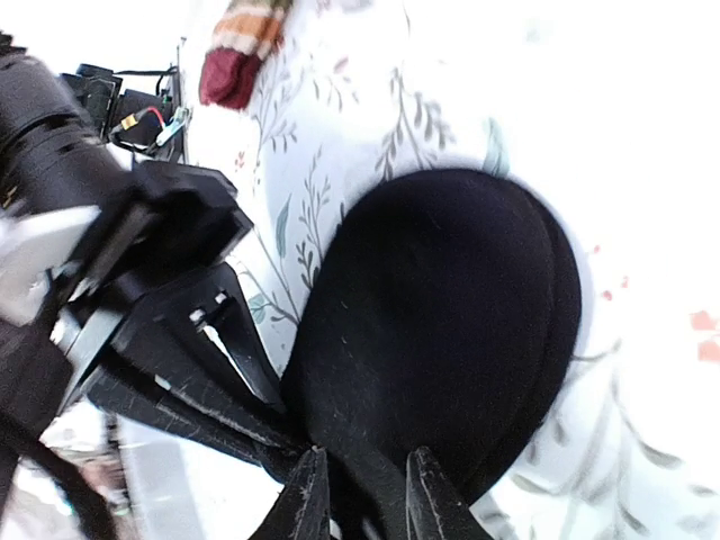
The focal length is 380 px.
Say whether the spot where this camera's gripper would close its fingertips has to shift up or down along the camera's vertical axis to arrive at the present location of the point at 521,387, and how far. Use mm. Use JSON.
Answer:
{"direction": "up", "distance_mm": 25}

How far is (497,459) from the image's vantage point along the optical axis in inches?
3.22

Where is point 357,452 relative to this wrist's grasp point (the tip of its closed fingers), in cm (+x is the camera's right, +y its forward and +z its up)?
(-0.3, 1.9, -0.7)

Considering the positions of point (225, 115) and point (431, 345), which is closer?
point (431, 345)

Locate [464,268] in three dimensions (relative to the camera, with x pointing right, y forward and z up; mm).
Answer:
(26, 94, 0)

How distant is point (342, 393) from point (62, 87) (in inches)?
6.74

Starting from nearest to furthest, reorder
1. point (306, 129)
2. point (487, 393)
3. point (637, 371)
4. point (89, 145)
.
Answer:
point (637, 371) → point (487, 393) → point (89, 145) → point (306, 129)

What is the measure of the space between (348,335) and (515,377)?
2.28 inches

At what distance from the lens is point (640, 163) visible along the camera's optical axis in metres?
0.066

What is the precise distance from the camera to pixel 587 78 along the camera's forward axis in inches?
2.96

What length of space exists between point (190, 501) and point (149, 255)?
0.258 m

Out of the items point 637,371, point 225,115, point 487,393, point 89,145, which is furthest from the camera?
point 225,115

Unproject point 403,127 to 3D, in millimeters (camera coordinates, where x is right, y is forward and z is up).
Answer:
(14, 121, 46)

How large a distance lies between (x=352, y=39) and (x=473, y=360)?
14.0 centimetres

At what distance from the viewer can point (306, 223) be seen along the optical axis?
0.517 ft

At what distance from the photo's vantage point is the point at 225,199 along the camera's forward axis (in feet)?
0.403

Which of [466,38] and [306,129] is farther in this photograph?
[306,129]

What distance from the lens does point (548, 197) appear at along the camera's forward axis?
0.083 metres

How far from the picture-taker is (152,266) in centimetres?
10.1

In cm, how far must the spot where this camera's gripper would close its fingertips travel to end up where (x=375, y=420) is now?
1.7

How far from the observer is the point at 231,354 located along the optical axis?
14.3 cm

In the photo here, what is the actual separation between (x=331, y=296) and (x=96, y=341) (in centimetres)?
7.9

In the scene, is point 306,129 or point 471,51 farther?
point 306,129

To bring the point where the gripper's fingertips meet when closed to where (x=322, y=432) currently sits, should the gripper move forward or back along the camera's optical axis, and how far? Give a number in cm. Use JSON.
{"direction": "forward", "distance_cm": 3.2}

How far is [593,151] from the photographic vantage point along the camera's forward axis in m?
0.075

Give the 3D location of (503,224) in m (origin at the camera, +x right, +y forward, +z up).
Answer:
(0.034, 0.088, 0.010)

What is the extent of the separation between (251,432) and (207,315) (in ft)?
0.143
